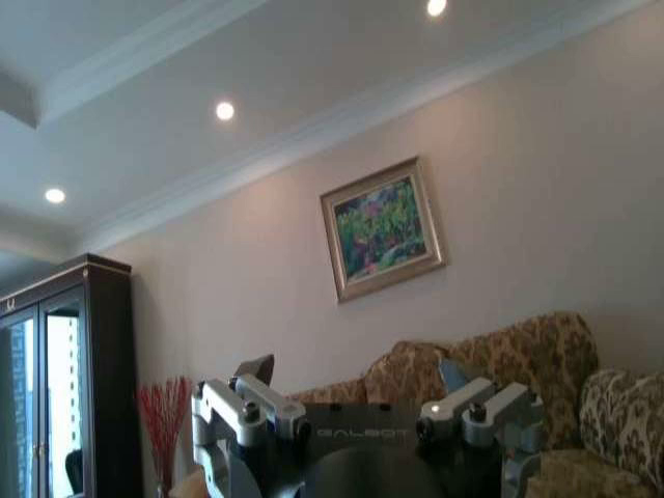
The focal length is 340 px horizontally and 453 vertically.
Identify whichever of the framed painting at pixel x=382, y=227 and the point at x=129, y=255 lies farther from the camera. point at x=129, y=255
